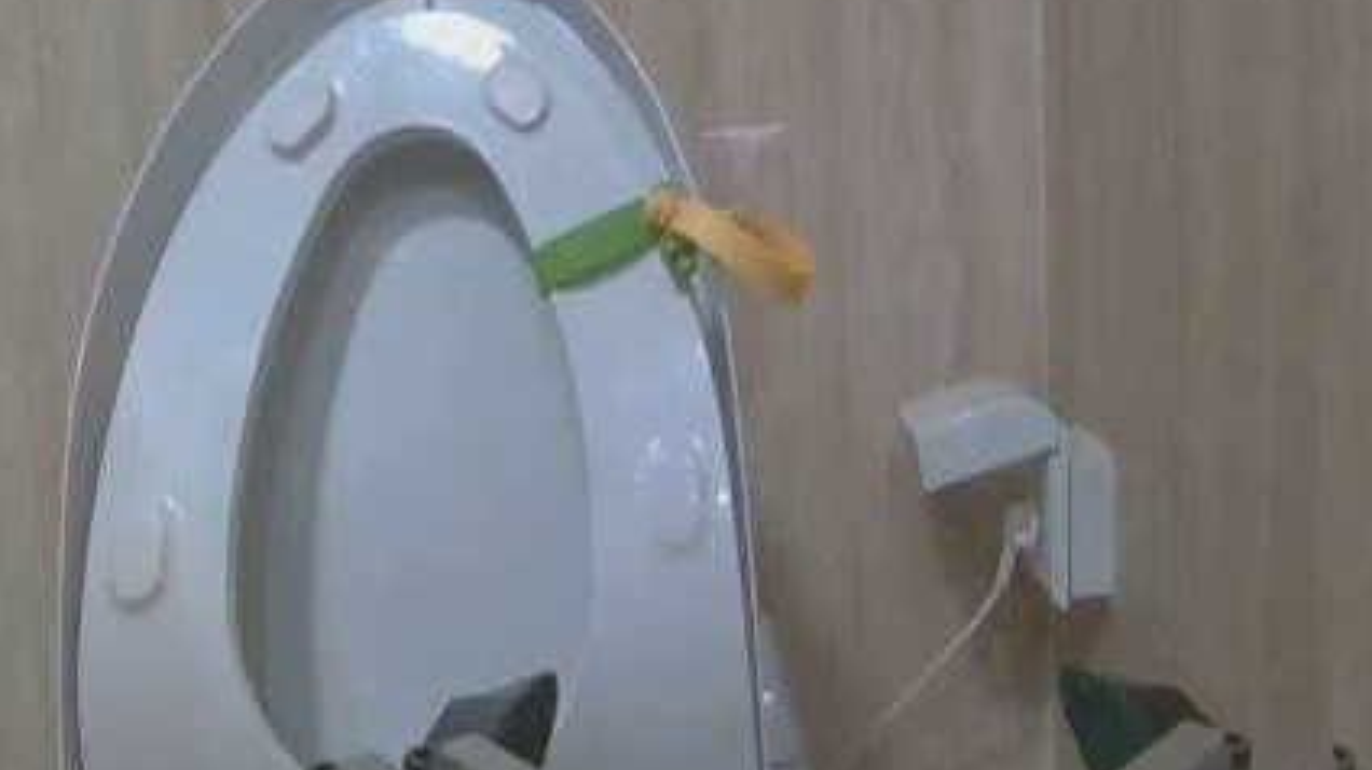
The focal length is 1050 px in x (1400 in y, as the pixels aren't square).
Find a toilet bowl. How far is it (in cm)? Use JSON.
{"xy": [386, 480], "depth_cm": 64.4}
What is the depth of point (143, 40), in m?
0.878
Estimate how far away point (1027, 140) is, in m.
0.949
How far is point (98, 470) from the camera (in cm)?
58.3
